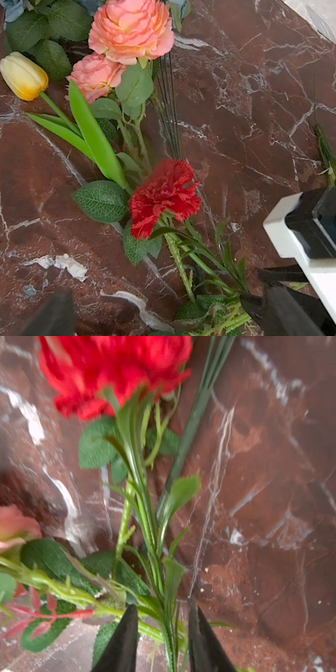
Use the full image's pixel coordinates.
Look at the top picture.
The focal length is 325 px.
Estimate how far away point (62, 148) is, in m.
0.323
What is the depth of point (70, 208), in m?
0.310
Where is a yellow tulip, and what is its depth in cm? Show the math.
Pixel: (25, 75)
Edge pixels: (10, 88), (34, 63)
Size in the image = sqrt((34 - 10)^2 + (88 - 63)^2) = 35 px
True size: about 3.1 cm
Distance from the camera = focal length * true size / size in the image = 325 * 3.1 / 35 = 28.8 cm
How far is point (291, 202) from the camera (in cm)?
21.7
